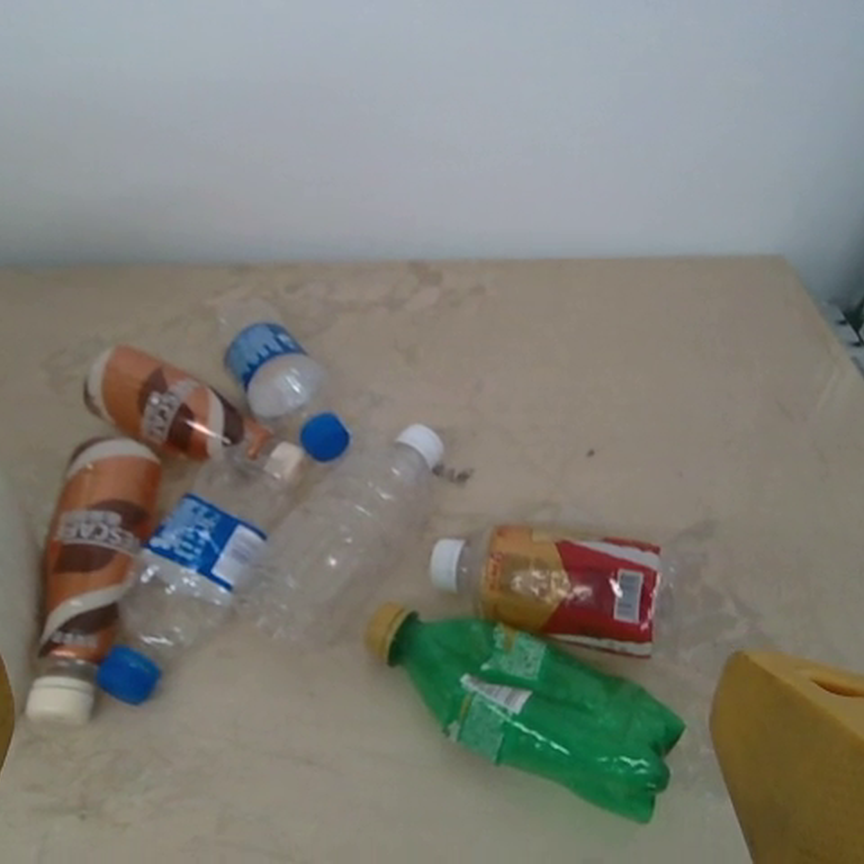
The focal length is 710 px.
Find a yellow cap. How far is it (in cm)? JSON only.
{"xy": [386, 621], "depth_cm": 38.1}
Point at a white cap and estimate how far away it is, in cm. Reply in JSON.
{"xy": [418, 436], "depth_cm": 45.4}
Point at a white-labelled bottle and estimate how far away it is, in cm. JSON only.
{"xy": [333, 548], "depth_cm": 39.5}
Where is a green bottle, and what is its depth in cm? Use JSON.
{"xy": [510, 693], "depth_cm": 33.4}
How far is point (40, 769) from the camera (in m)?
0.363
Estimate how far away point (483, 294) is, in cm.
63.6
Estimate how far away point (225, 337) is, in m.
0.553
